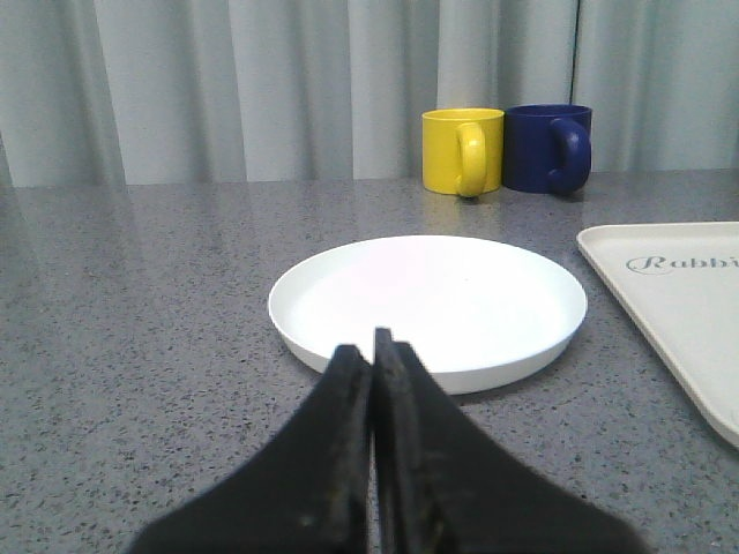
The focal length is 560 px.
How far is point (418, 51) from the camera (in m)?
0.671
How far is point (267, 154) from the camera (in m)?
0.703
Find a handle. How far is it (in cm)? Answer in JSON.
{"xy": [566, 179], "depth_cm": 55.8}
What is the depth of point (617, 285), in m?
0.348
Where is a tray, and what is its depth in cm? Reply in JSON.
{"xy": [671, 271], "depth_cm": 38.9}
